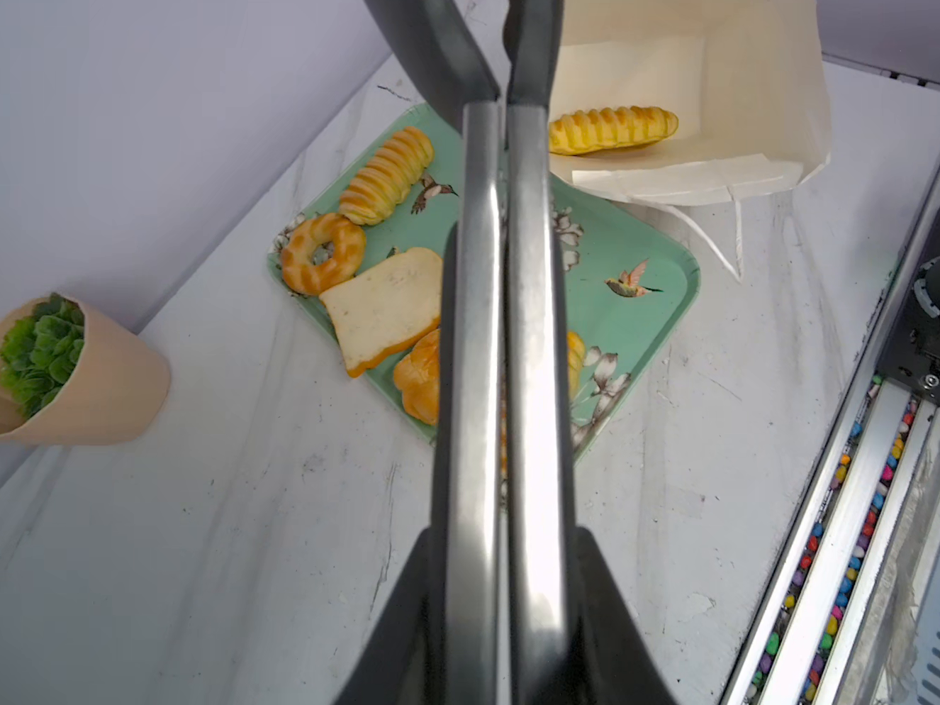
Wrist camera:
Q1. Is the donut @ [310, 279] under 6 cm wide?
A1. No

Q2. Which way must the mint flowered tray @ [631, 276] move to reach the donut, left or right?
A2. Left

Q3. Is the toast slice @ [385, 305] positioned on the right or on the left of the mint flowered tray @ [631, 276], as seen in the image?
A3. Left

